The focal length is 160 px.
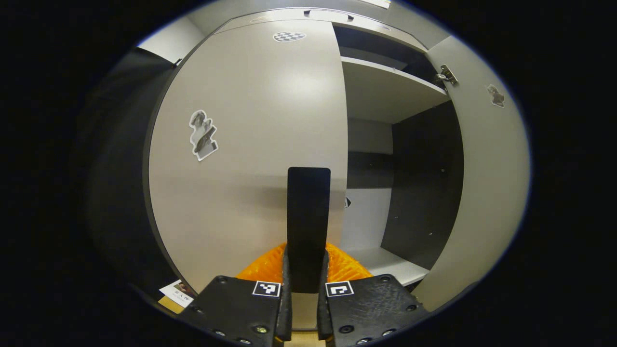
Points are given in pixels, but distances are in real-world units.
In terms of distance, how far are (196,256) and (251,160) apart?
16.4 centimetres

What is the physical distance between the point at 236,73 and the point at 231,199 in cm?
15.9

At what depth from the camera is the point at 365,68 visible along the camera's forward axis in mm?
144

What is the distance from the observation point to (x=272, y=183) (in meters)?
0.133

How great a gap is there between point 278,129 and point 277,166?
0.038m

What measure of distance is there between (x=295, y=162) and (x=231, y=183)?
0.065 meters

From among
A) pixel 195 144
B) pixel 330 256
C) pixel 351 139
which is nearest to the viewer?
pixel 330 256

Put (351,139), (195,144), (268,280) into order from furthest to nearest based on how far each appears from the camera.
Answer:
1. (351,139)
2. (195,144)
3. (268,280)

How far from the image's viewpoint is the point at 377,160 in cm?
39.4

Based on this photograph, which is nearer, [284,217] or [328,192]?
[328,192]

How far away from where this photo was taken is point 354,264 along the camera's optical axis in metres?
0.088

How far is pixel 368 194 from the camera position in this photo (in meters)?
0.397

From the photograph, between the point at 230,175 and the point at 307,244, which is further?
the point at 230,175

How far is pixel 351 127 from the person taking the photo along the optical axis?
1.267 feet

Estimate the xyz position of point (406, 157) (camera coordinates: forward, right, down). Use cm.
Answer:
(34.2, 26.0, -5.5)

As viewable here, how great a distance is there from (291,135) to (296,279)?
0.482 feet

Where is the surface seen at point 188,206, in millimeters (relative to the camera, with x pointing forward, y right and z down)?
(130, -132, 38)

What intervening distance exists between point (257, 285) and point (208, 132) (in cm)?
15.3

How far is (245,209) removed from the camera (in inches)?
5.26

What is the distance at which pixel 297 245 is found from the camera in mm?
107

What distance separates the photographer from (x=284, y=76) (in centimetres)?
12.7

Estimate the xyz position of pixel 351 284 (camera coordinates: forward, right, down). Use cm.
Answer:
(6.1, 2.3, 6.6)
